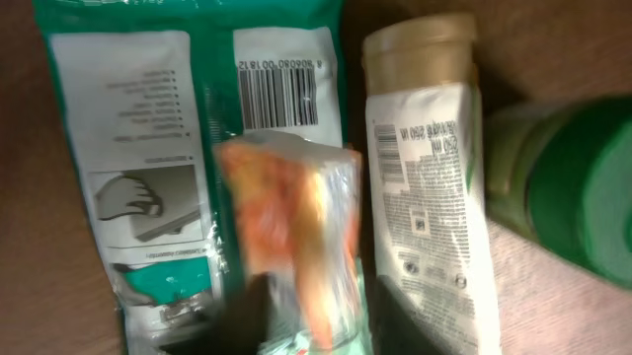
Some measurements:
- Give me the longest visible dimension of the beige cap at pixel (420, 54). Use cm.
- 4.3 cm
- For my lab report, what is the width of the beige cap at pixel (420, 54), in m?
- 0.026 m
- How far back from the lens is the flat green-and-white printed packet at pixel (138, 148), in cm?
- 15.2 cm
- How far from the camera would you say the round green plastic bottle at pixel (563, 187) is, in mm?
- 103 mm
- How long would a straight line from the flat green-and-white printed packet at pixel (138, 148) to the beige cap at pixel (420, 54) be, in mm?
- 132 mm
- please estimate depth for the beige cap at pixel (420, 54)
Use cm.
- 12.3 cm
